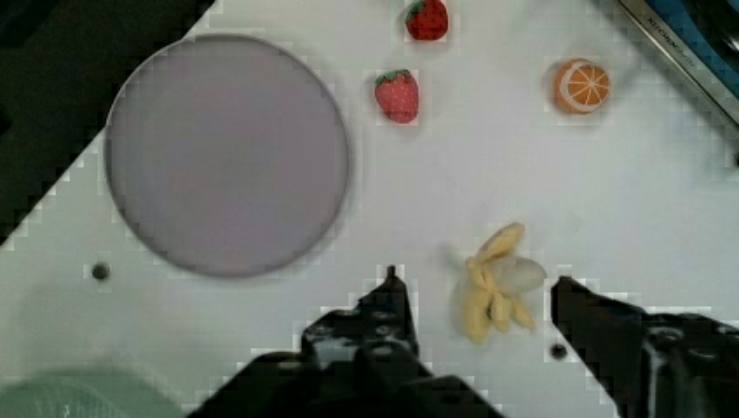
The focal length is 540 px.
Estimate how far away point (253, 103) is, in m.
0.568
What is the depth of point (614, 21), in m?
0.597
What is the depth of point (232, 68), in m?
0.560
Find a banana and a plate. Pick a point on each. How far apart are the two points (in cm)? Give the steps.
Banana: pixel (497, 283), depth ≈ 57.9 cm
Plate: pixel (227, 157), depth ≈ 56.7 cm
Offset in the image plane ≈ 31.7 cm
Depth offset = 57.9 - 56.7 = 1.2 cm
Total distance = √(offset in the image plane² + depth offset²) = √(31.7² + 1.2²) = 31.7 cm
